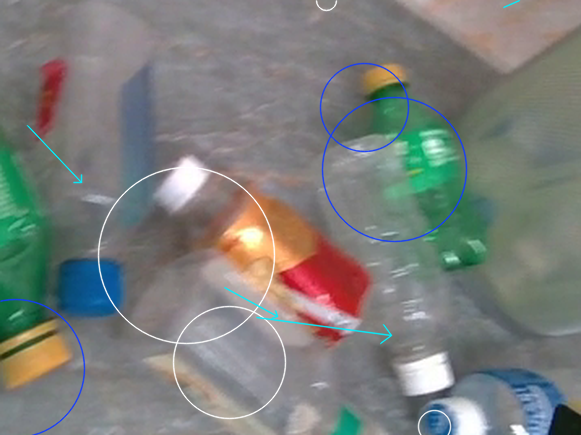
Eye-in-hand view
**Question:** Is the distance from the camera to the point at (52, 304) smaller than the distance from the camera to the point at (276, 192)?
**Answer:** yes

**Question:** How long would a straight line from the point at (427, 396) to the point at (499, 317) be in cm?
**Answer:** 10.7

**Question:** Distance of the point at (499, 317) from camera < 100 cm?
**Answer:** yes

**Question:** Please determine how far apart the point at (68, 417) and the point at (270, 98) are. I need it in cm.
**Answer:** 26.0

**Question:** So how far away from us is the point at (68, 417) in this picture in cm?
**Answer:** 30.0

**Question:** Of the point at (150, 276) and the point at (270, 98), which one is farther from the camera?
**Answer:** point at (270, 98)

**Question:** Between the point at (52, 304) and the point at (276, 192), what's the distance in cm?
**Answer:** 17.5

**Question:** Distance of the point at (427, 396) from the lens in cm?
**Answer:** 45.0

